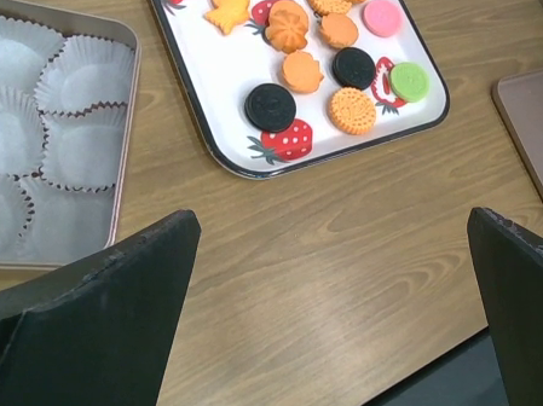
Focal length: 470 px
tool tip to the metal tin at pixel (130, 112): 23.8 cm
